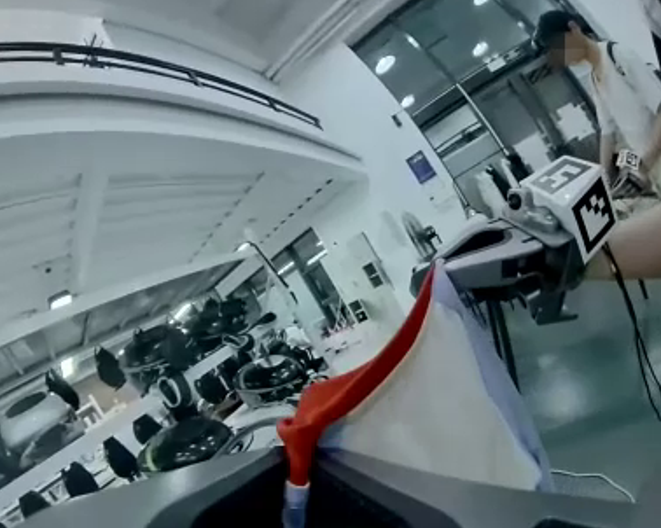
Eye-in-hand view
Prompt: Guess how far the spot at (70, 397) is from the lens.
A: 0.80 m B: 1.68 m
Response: A: 0.80 m

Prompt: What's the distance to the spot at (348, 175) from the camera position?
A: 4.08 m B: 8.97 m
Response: A: 4.08 m

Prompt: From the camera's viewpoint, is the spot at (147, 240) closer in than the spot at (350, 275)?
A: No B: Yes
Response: B: Yes

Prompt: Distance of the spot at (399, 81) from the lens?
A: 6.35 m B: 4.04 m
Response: B: 4.04 m

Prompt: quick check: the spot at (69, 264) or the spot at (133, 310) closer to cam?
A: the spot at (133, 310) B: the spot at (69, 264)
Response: A: the spot at (133, 310)

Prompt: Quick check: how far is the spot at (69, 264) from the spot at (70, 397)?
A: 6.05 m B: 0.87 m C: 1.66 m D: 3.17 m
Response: C: 1.66 m

